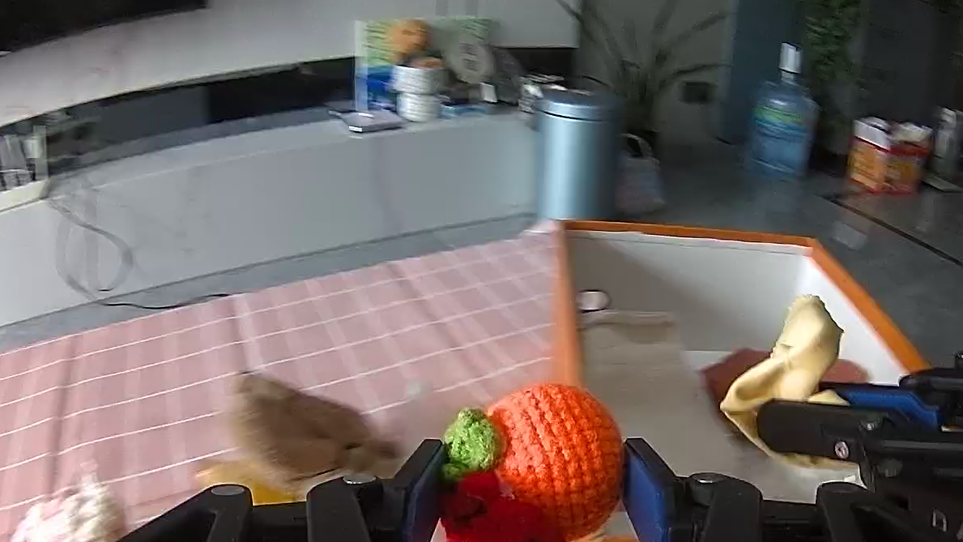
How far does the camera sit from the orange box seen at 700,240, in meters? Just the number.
0.449
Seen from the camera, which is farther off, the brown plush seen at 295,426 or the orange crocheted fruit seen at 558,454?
brown plush
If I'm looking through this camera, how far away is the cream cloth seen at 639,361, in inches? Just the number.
15.0
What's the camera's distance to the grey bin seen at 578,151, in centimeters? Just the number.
157.6
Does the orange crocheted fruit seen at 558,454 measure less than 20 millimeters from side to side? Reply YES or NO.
NO
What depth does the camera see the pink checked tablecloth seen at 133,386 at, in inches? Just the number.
16.4
